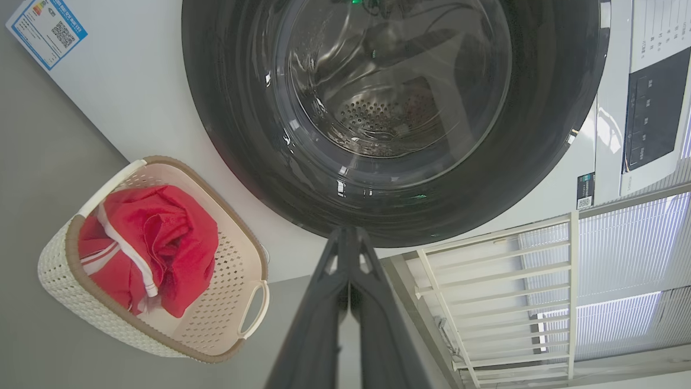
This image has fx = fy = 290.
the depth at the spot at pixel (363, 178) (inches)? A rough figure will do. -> 18 in.
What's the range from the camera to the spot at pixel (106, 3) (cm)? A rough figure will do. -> 34 cm.
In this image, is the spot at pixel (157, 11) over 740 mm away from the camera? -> No.
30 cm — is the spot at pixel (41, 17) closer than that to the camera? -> No.
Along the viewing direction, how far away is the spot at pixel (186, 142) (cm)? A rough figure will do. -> 45 cm.
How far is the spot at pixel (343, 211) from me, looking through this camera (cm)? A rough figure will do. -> 46 cm.
